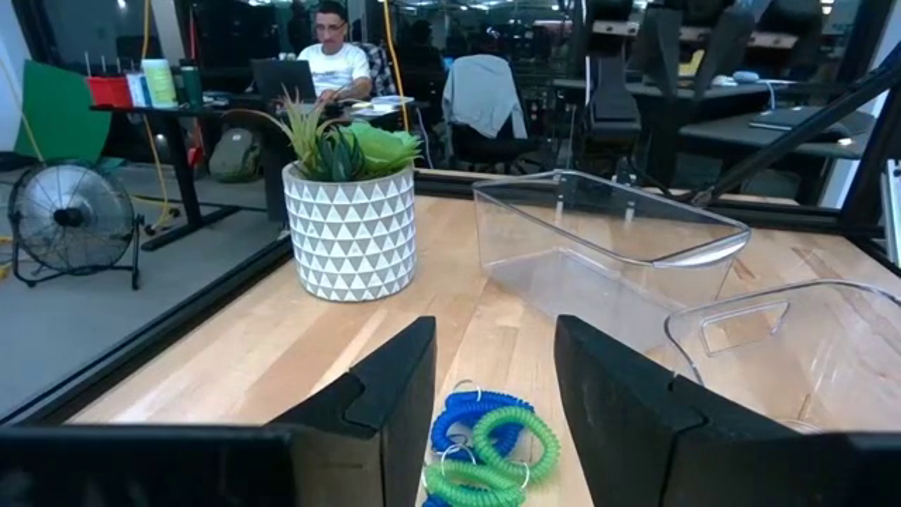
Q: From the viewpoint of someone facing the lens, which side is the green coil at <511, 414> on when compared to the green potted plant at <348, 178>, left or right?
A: left
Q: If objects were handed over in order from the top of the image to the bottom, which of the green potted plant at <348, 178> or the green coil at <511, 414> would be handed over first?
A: the green potted plant
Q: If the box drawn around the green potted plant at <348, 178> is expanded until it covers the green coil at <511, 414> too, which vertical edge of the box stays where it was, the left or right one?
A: left
